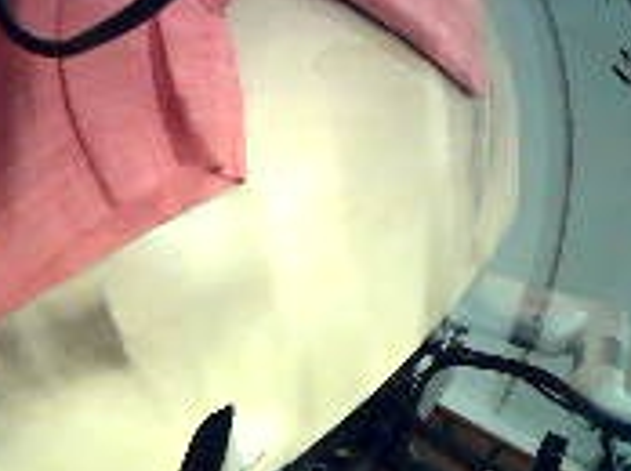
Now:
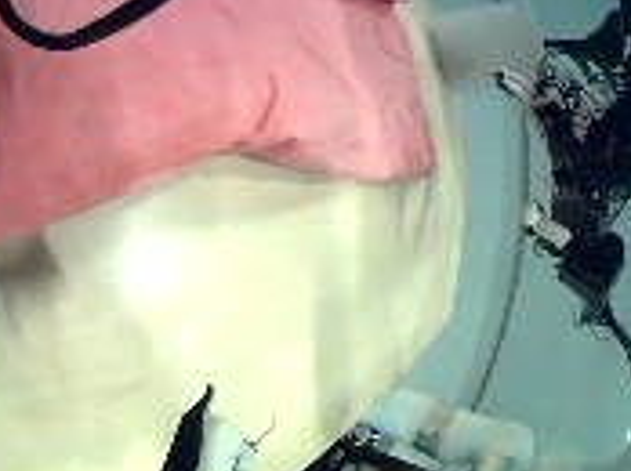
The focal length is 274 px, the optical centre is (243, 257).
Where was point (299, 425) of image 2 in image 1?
[416, 272]
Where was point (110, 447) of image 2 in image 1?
[189, 210]
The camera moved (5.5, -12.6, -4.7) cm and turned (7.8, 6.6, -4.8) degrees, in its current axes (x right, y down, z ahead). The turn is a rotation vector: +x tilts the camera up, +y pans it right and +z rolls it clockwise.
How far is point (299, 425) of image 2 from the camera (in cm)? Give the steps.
Match in image 1: (416, 272)
Lens distortion: too large to triangulate
Estimated depth ≈ 25.6 cm
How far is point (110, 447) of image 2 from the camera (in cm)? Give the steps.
Match in image 1: (189, 210)
Lens distortion: too large to triangulate
Estimated depth ≈ 14.0 cm
